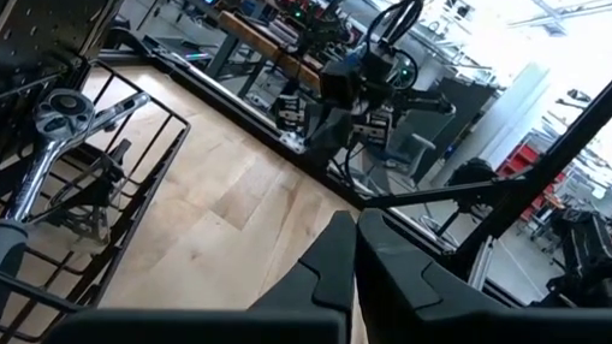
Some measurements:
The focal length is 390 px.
Between the spot at (15, 338) and the spot at (179, 98), the one closer to the camera is the spot at (15, 338).
Of the spot at (176, 67) and the spot at (398, 142), the more distant from the viewpoint is the spot at (398, 142).
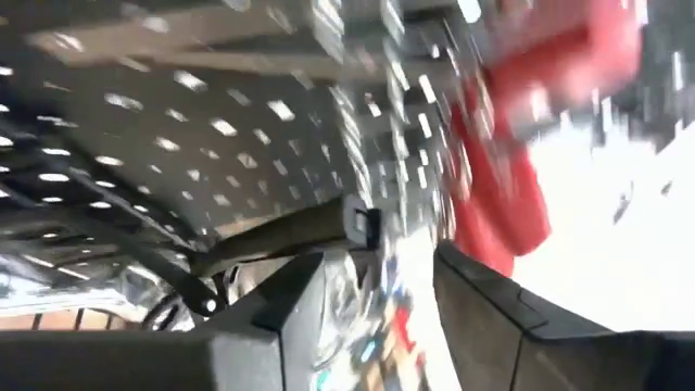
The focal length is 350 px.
Between the spot at (65, 314) and the spot at (279, 295), the one closer to the camera is the spot at (279, 295).
Of the spot at (92, 151) and the spot at (644, 344), the more distant from the viewpoint is the spot at (92, 151).
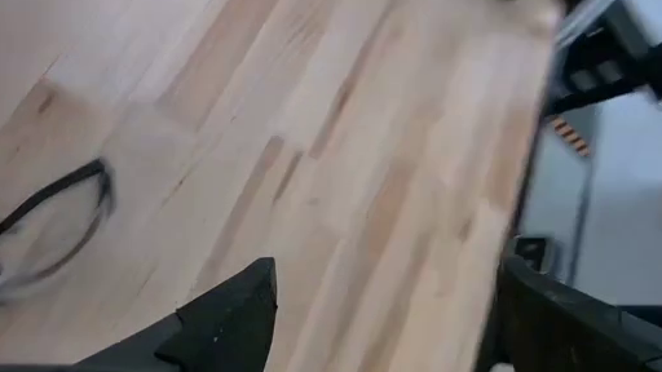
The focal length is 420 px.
Between the spot at (393, 76) and the spot at (345, 335), the one closer to the camera is the spot at (345, 335).
Of the spot at (410, 63) and the spot at (512, 125), the more distant from the viewpoint is the spot at (512, 125).
